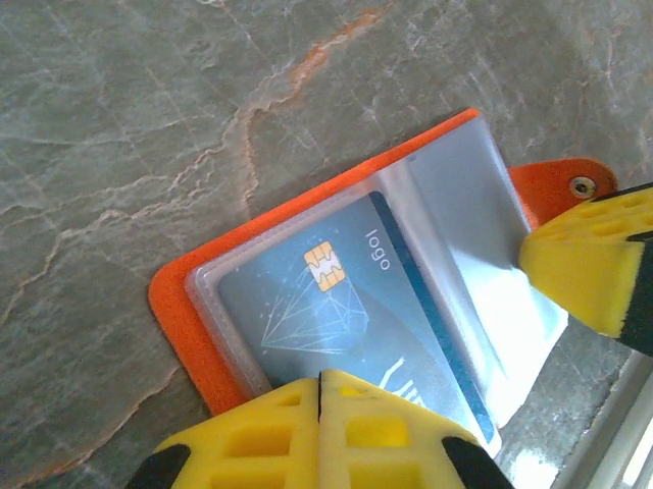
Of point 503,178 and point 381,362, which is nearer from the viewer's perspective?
point 381,362

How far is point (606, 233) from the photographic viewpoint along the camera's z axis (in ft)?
0.449

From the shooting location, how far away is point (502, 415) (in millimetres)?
132

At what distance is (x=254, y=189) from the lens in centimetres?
10.7

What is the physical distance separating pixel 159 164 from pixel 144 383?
0.050 meters

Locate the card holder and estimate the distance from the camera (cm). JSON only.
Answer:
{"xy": [179, 316], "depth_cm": 8.9}

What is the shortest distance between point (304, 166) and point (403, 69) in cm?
6.3

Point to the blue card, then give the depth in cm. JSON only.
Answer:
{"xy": [337, 305], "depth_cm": 10.3}

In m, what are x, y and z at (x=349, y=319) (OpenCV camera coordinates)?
(0.007, 0.019, 0.104)

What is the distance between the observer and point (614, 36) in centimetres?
27.5

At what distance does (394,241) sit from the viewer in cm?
11.5

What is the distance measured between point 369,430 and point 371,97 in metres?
0.107

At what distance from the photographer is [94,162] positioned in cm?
8.8

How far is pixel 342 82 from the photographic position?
13.1 cm

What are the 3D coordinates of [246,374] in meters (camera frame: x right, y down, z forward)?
(-0.017, 0.029, 0.090)

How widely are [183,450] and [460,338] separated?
0.301 feet

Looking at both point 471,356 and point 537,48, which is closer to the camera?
point 471,356

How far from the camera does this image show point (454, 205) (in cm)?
13.8

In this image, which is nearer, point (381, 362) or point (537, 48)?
point (381, 362)
